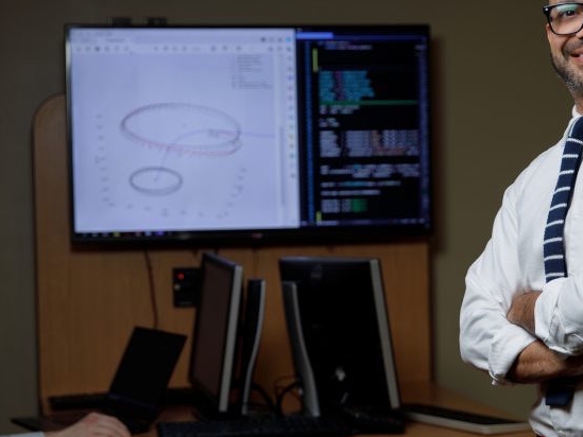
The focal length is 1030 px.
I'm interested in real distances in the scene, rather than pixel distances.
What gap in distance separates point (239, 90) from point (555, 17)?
5.23 feet

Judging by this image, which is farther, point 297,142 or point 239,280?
point 297,142

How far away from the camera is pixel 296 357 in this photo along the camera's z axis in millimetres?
2789

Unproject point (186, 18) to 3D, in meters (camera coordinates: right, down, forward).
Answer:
(-0.33, -0.63, 3.23)

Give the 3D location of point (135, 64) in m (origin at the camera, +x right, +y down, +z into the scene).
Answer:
(-0.47, -0.47, 3.08)

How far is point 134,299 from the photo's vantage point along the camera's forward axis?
10.4ft

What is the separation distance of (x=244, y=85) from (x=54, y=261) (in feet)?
2.59

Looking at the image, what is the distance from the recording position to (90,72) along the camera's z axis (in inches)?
120

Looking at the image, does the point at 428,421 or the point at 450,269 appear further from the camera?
the point at 450,269

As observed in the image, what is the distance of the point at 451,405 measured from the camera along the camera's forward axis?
2895 mm

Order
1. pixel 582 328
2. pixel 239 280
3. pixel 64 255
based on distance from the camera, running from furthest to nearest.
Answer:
pixel 64 255, pixel 239 280, pixel 582 328

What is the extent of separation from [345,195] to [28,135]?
1007 mm

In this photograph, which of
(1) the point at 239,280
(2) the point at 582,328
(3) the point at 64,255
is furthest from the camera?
(3) the point at 64,255

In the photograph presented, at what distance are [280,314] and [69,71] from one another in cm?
99

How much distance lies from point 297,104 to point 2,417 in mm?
1341

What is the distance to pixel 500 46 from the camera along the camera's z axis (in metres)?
3.43

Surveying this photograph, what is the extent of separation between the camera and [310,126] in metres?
3.17

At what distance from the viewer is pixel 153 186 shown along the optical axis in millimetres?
3098

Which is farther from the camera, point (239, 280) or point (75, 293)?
point (75, 293)

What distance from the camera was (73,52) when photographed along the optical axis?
3.04 m

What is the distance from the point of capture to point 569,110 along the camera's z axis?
136 inches

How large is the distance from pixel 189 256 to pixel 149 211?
0.65 ft

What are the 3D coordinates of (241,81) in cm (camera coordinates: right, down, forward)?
(-15, -42, 314)
